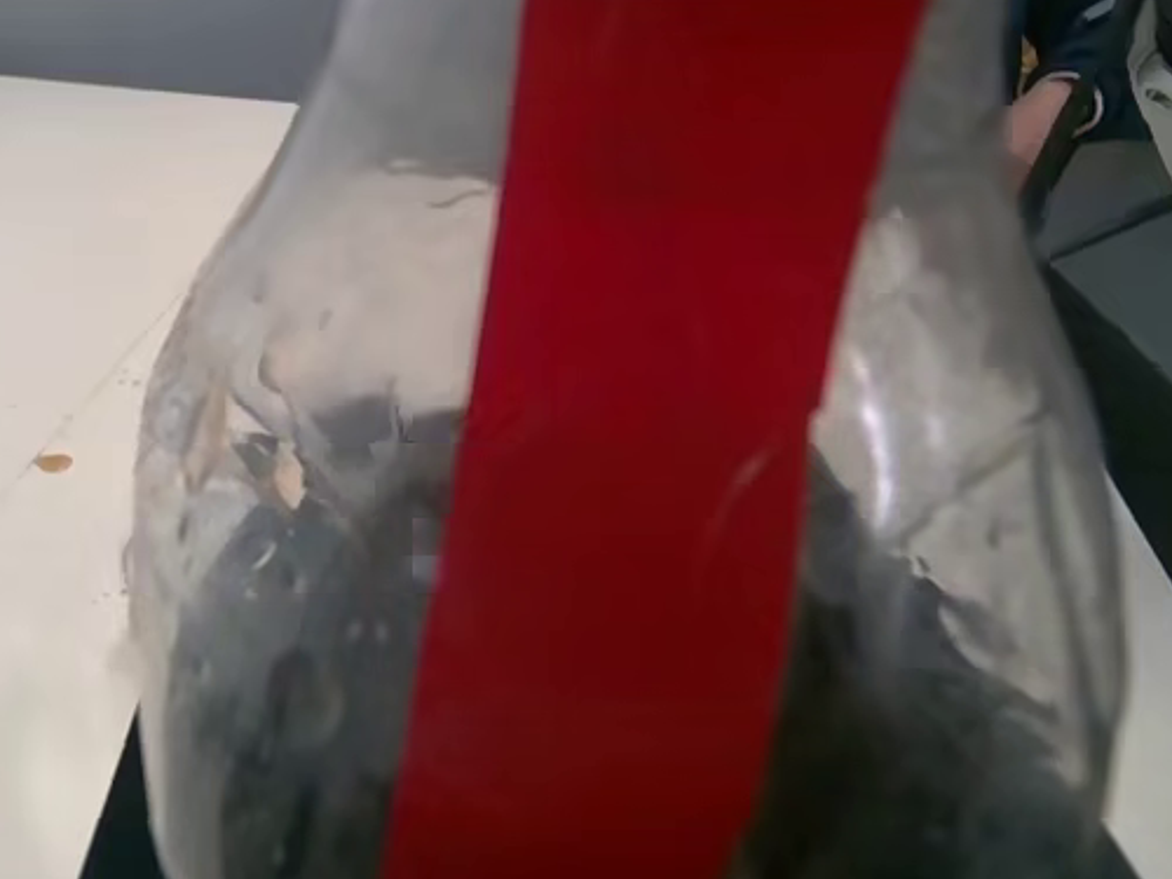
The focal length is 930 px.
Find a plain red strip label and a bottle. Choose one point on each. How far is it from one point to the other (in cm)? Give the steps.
Plain red strip label: at (709, 71), depth ≈ 5.3 cm
Bottle: at (943, 727), depth ≈ 6.0 cm
Difference in the image plane ≈ 4.4 cm
Depth difference = 6.0 - 5.3 = 0.7 cm
Total distance = √(difference in the image plane² + depth difference²) = √(4.4² + 0.7²) = 4.5 cm
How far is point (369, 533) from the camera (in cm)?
6.3
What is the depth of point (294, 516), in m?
0.065
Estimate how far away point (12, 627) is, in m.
0.271
